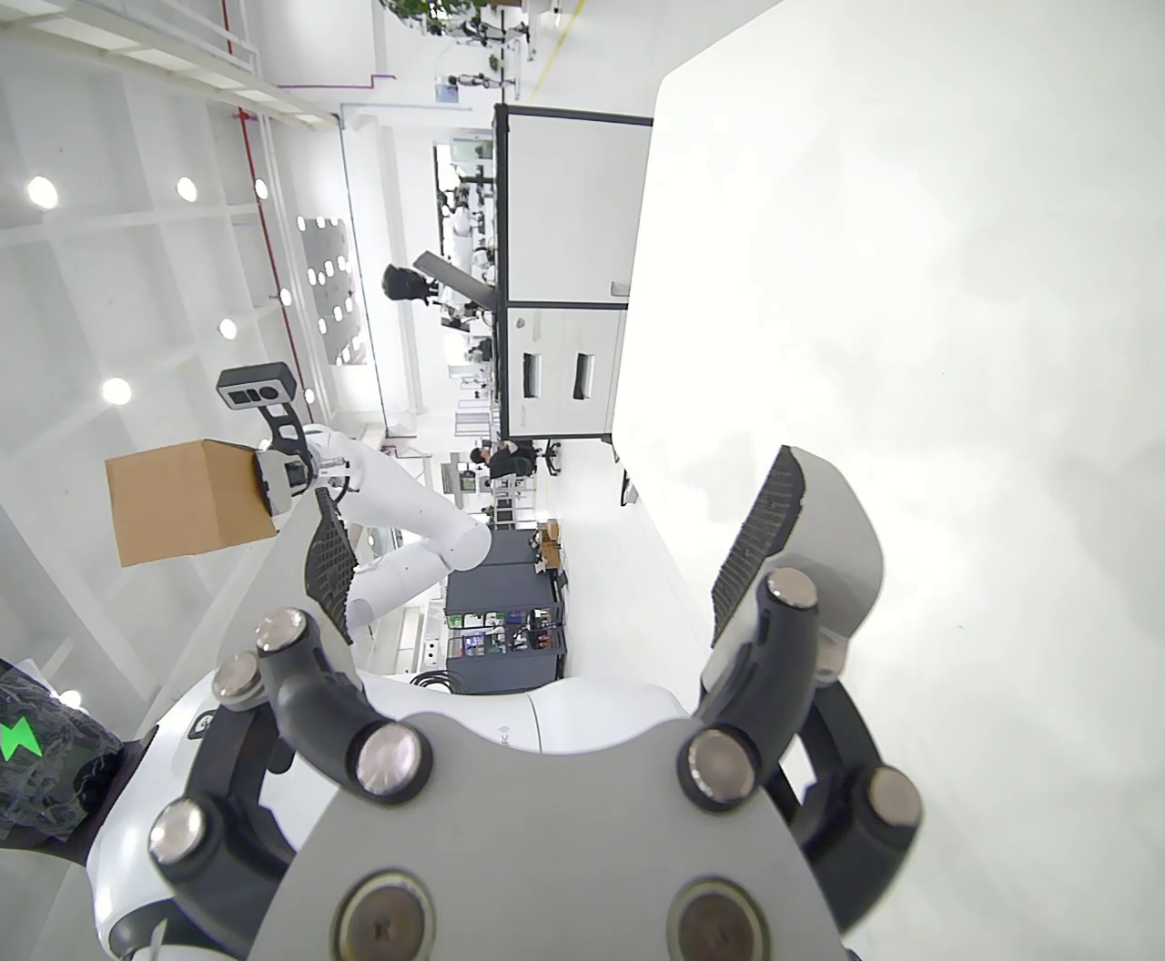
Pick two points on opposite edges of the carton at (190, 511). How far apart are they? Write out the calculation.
Real size ≈ 8.3 cm
Opposite edges: (176, 444), (199, 554)
Apparent size = √((199 - 176)² + (554 - 444)²) = 112 px
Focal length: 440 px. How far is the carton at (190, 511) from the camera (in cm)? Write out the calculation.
Depth = focal length · real size / apparent size = 440 · 8.3 / 112 = 32.6 cm
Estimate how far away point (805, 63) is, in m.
0.315
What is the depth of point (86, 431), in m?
4.131
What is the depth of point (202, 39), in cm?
449.9
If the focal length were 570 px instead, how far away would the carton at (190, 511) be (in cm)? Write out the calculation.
Depth = focal length · real size / apparent size = 570 · 8.3 / 112 = 42.2 cm
